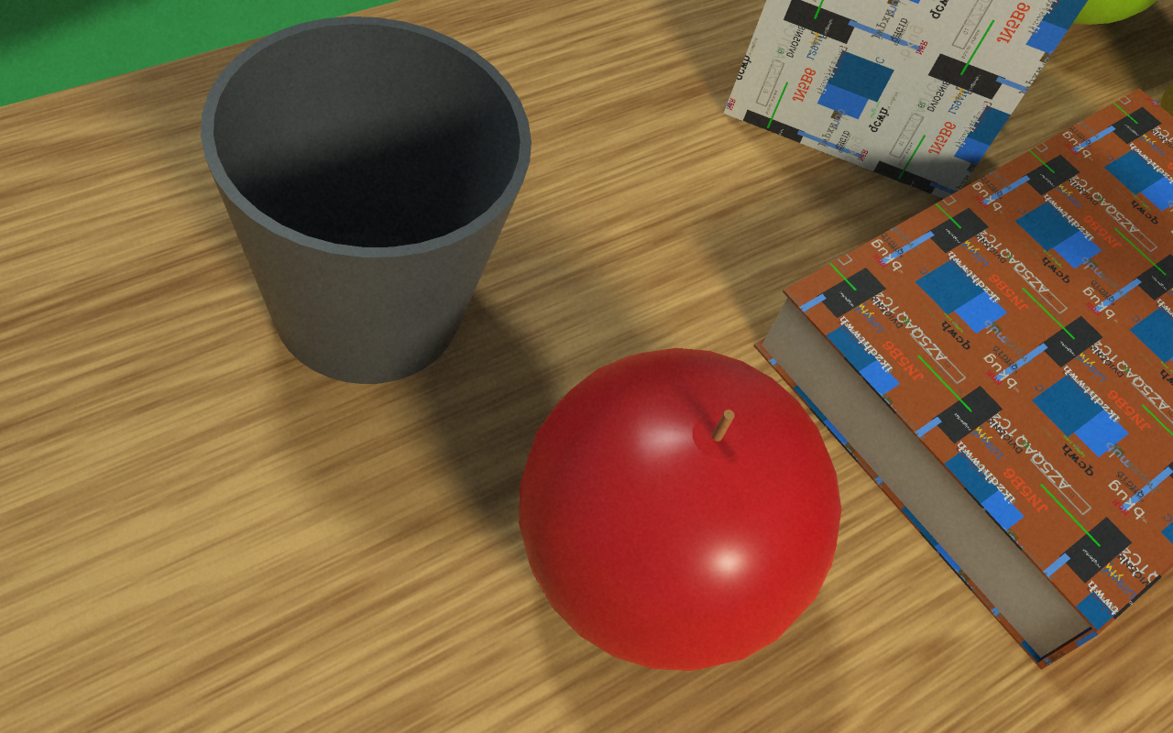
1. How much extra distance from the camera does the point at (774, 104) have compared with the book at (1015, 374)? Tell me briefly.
Close to 0.071 metres.
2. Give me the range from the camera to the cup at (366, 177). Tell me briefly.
Depth: 0.348 metres.
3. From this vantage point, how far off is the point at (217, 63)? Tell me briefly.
Estimated at 0.397 metres.
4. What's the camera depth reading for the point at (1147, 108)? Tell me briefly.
I'd say 0.423 metres.
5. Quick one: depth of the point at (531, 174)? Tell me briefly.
Maybe 0.395 metres.
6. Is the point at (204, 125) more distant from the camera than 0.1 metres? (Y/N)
Y
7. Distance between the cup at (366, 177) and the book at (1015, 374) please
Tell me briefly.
My estimate is 0.206 metres.
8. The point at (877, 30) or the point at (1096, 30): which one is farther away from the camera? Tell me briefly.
Probably the point at (1096, 30).
